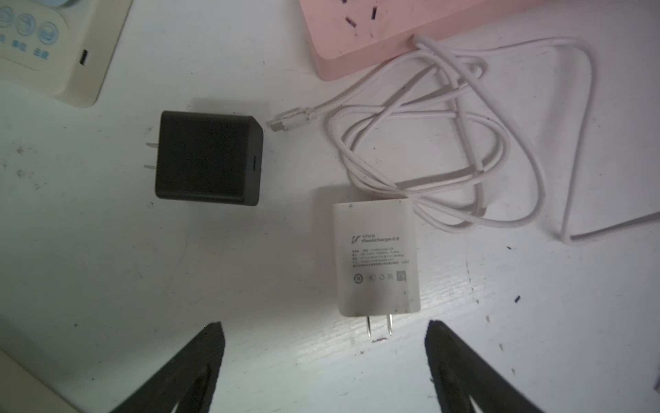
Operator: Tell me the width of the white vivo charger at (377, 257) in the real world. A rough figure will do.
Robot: That'd be about 5 cm.
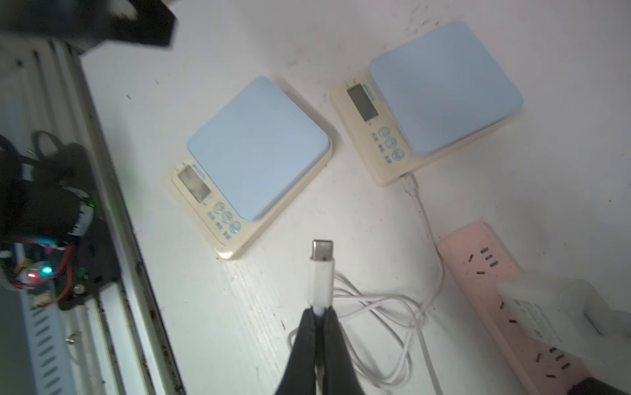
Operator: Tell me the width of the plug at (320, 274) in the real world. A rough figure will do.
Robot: That'd be about 1 cm.
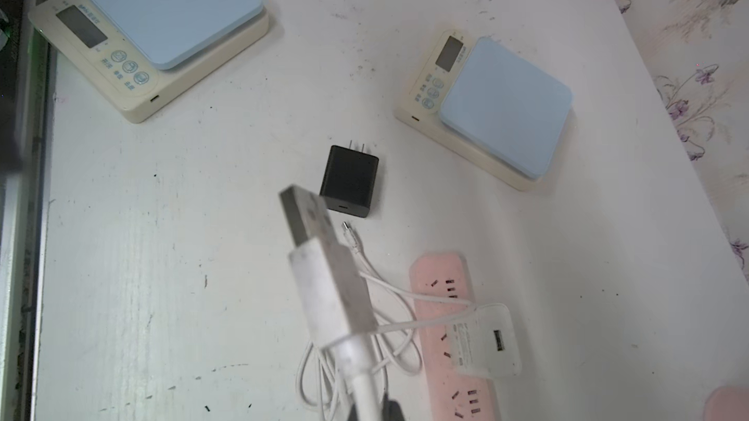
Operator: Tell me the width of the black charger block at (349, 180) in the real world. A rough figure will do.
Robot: That'd be about 5 cm.
